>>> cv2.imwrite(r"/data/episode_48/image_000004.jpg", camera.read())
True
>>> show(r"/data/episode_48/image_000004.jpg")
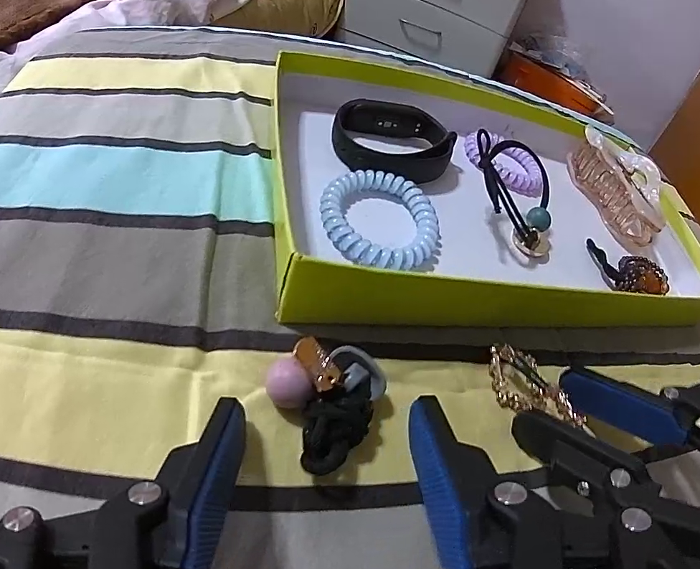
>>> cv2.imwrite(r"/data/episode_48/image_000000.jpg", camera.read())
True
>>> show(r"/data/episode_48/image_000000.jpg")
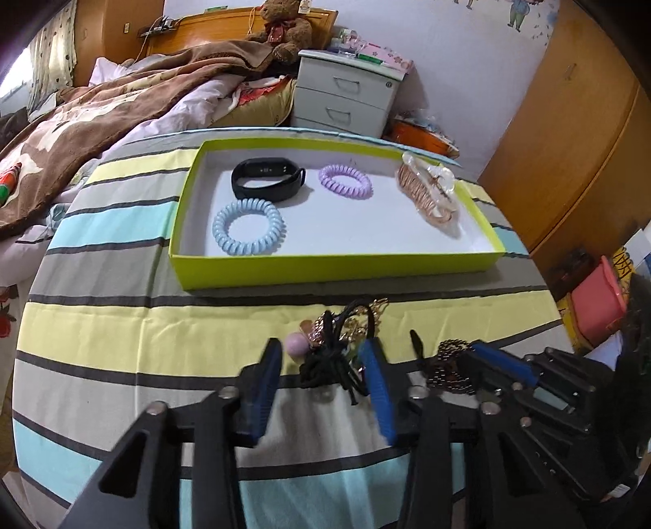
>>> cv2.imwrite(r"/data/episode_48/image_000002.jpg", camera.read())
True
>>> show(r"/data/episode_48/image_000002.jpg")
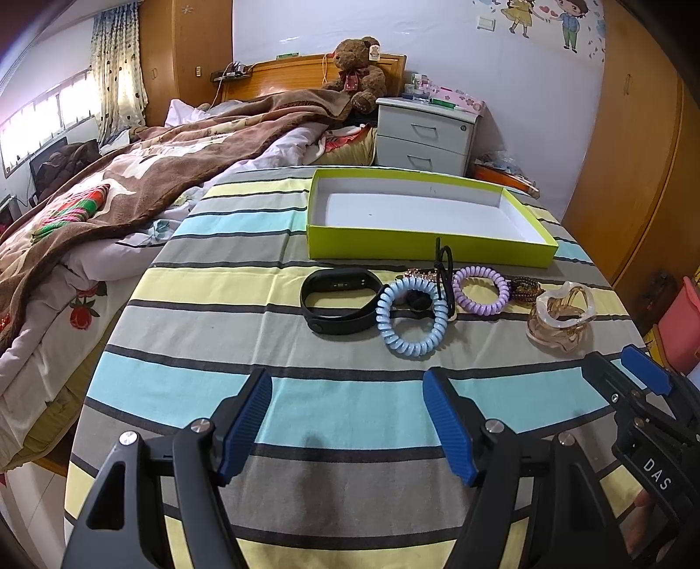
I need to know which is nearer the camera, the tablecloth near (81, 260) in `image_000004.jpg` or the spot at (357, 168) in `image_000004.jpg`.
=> The tablecloth near (81, 260) in `image_000004.jpg`
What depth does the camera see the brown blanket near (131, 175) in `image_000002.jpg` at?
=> About 60.6 centimetres
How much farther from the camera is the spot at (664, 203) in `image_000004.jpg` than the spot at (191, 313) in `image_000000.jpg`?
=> 12.0 centimetres
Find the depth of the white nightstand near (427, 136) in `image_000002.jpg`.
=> About 86.5 centimetres
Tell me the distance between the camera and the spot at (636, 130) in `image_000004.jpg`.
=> About 118.2 centimetres
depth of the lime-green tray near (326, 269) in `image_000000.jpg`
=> About 15.2 centimetres
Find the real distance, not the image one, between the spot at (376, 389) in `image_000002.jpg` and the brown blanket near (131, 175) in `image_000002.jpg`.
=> About 97.5 centimetres
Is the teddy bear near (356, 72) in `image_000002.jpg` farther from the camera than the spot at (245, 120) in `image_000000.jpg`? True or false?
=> True
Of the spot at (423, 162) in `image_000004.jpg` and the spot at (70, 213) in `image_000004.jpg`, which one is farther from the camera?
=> The spot at (423, 162) in `image_000004.jpg`
